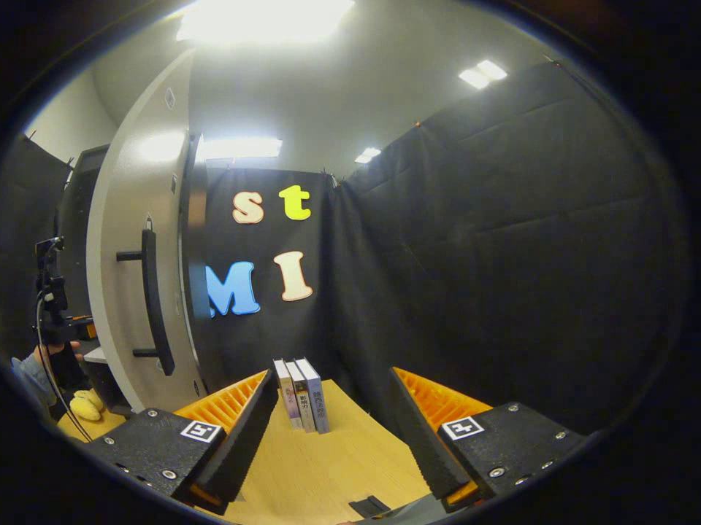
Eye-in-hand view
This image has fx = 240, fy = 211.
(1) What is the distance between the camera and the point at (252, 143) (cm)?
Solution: 205.1
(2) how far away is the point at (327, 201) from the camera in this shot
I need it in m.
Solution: 1.325
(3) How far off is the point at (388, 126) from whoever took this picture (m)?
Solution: 2.113
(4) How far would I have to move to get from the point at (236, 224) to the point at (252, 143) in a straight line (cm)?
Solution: 167.4
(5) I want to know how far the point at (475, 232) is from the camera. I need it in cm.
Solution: 62.1
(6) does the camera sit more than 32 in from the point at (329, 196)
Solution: Yes.
